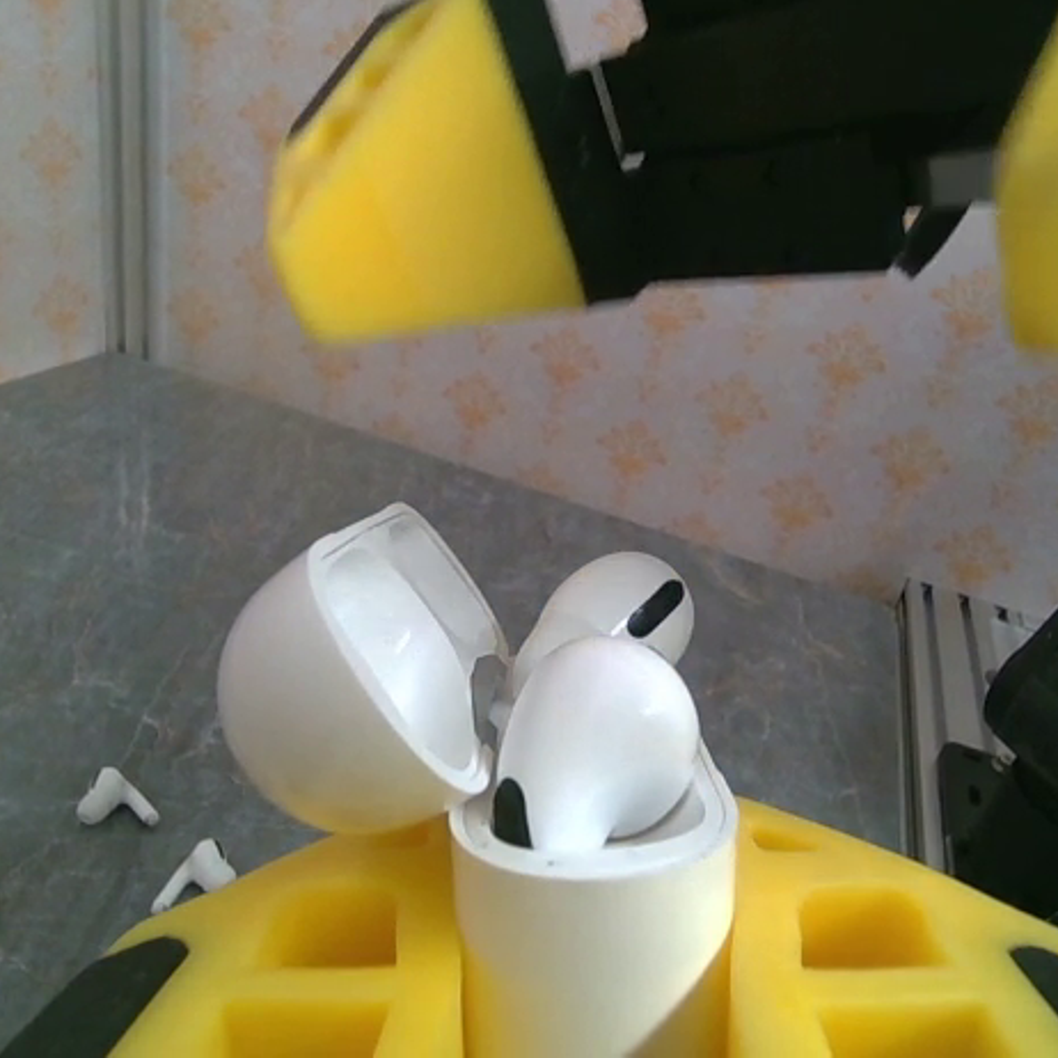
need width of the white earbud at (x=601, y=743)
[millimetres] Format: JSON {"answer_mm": 14}
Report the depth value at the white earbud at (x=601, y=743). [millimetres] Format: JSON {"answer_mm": 64}
